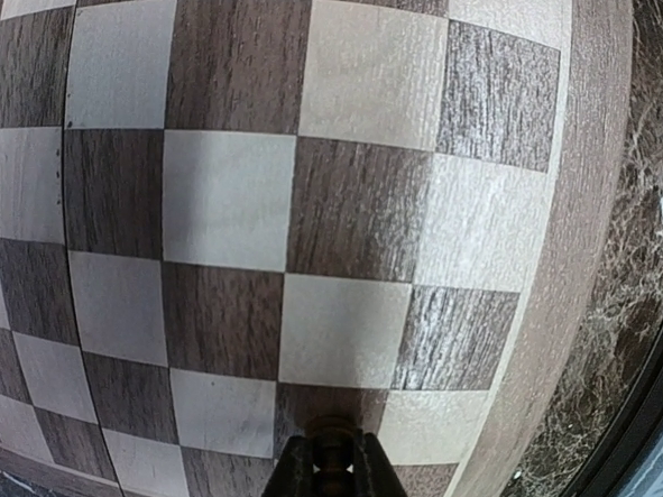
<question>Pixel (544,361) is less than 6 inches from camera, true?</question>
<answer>yes</answer>
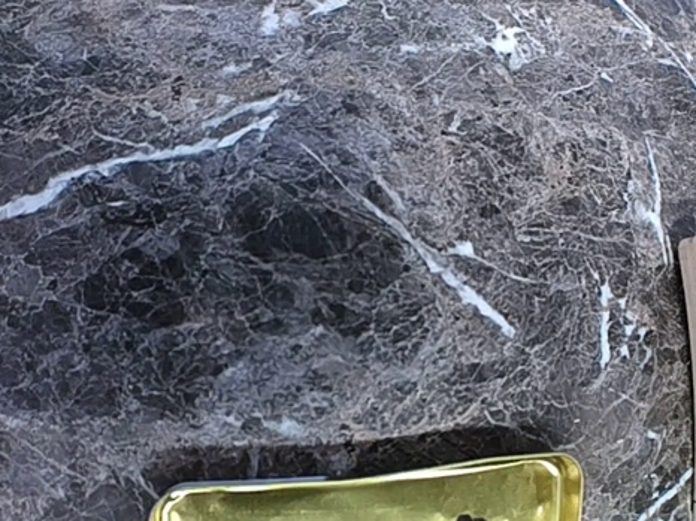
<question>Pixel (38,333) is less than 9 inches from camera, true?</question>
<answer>yes</answer>
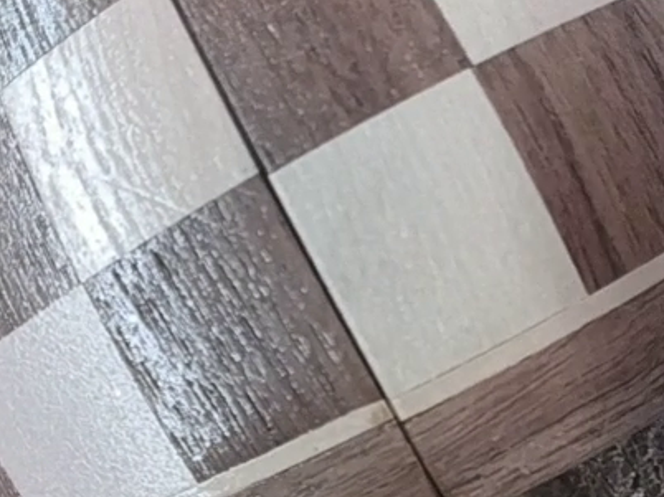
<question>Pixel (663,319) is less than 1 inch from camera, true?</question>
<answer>no</answer>
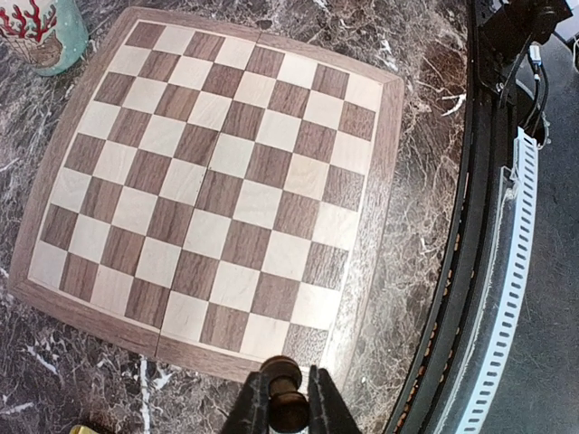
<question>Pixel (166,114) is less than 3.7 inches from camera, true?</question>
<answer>no</answer>
